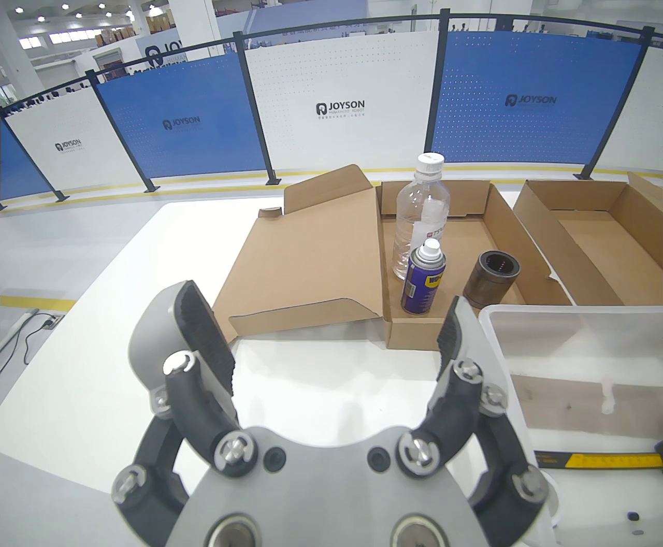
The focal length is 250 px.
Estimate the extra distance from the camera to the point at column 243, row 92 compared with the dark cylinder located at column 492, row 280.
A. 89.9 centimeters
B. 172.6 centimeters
B
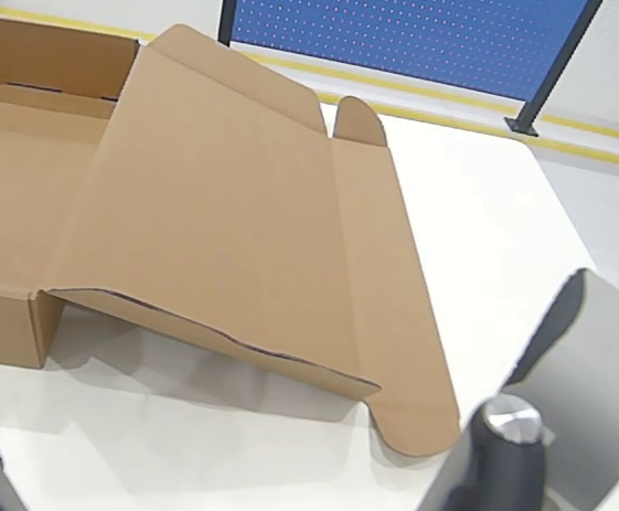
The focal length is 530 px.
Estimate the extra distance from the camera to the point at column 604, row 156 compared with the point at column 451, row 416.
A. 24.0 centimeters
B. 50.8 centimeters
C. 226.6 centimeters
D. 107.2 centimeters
C
